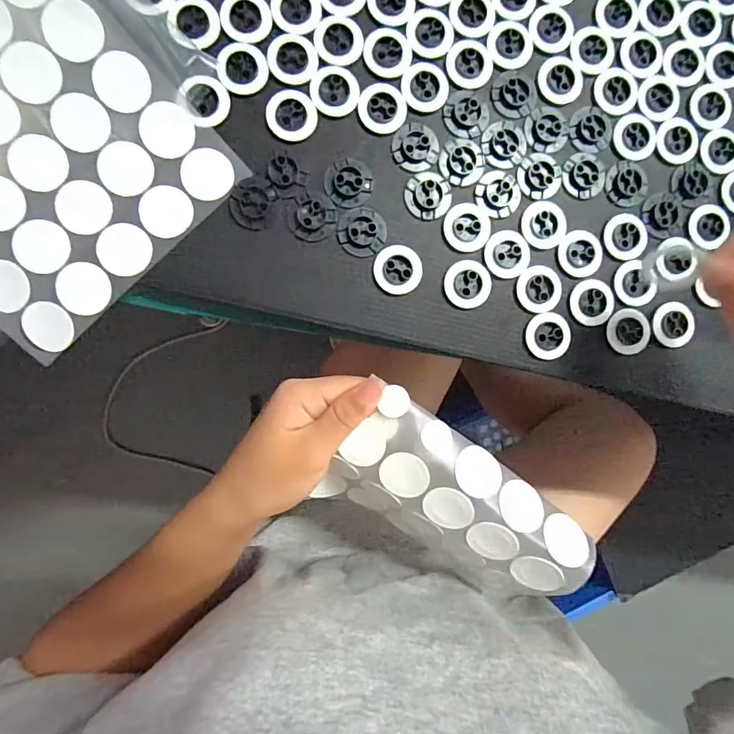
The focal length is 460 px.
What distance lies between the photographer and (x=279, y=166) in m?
0.257

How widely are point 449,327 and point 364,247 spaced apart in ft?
0.227

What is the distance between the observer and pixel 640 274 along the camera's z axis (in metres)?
0.288

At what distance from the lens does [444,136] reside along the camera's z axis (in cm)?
27.1

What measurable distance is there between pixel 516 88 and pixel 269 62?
5.74 inches

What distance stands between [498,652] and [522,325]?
0.594 ft

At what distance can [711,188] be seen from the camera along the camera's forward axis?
0.294 meters

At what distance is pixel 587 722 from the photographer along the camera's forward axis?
0.216 metres

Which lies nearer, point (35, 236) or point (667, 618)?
point (35, 236)

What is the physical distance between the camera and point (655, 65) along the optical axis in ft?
0.937

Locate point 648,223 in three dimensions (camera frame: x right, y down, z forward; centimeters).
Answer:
(17.8, -9.0, 28.9)

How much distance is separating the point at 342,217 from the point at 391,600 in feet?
0.743

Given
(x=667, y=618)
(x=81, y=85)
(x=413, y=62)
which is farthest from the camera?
(x=667, y=618)

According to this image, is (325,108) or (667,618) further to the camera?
(667,618)

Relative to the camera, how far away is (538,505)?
26.0 cm

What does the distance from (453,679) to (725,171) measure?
0.344m

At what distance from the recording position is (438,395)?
0.517 meters

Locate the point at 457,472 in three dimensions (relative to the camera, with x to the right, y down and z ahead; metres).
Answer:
(0.050, 0.058, 0.254)

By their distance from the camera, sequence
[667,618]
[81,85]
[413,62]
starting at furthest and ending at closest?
[667,618], [413,62], [81,85]

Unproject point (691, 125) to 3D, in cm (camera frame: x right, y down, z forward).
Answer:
(20.5, -15.2, 28.9)

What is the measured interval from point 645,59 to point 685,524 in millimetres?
750

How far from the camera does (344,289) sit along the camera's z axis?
265 mm

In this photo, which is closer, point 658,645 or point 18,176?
point 18,176
